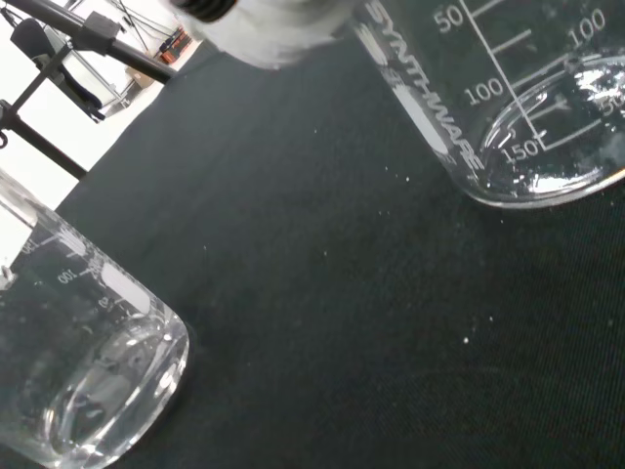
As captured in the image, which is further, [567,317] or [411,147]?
[411,147]

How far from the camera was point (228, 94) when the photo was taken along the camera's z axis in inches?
17.25

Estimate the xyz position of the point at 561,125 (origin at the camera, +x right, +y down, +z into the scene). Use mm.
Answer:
(55, -25, 134)

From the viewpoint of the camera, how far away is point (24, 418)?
177mm

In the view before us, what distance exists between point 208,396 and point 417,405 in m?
0.078

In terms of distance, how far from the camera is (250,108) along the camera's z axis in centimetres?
37.6

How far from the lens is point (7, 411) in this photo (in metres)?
0.174

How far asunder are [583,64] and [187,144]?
323mm

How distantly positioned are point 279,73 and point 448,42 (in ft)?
0.902

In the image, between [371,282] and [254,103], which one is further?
[254,103]

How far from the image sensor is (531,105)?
0.440ft

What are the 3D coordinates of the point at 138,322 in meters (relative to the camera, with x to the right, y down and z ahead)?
(-0.059, 0.029, 0.199)

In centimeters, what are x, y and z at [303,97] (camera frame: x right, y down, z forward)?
(-0.7, -7.6, 32.7)

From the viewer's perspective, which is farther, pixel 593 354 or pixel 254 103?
pixel 254 103

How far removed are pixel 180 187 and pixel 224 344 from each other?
17.4 centimetres

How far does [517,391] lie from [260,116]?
0.262 meters

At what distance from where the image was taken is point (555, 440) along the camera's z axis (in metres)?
0.109

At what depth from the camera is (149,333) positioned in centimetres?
20.2

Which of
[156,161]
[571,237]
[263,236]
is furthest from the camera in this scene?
[156,161]

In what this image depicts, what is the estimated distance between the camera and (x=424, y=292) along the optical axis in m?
0.158

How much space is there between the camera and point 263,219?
0.822 ft

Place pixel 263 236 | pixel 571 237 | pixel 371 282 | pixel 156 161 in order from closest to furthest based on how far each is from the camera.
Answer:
pixel 571 237
pixel 371 282
pixel 263 236
pixel 156 161

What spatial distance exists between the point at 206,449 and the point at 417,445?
69 millimetres
